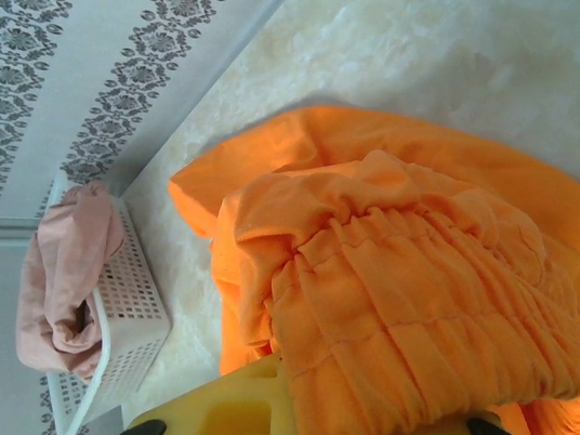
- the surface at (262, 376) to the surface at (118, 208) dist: 27.4 inches.
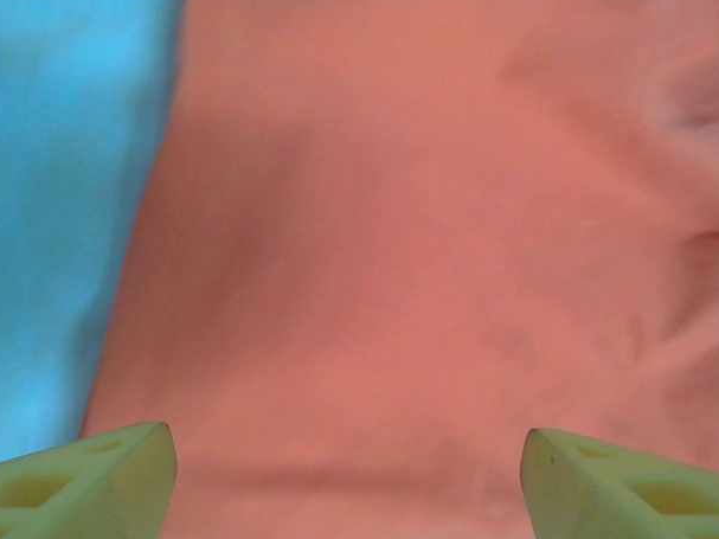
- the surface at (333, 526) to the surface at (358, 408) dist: 1.9 inches.
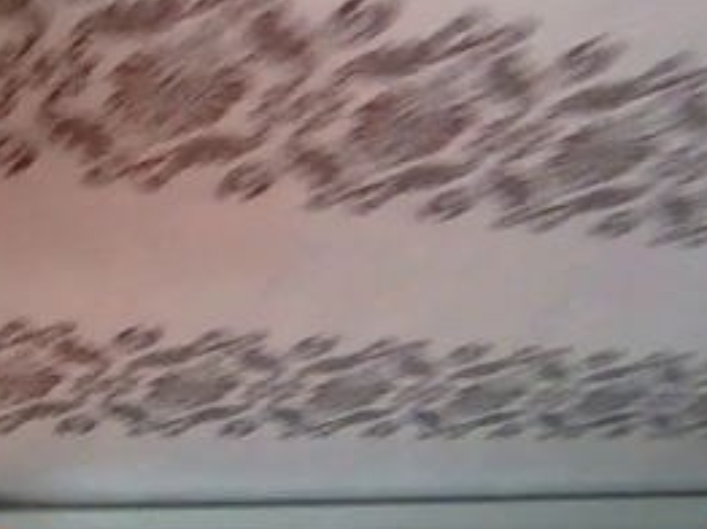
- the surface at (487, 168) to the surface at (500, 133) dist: 0.6 inches.
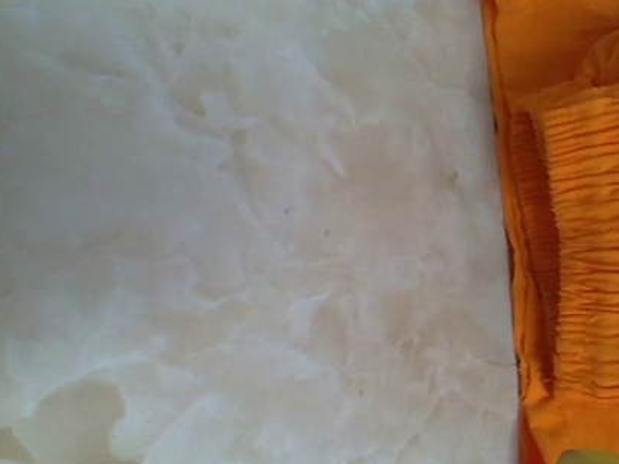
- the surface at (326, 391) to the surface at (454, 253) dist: 4.3 inches.
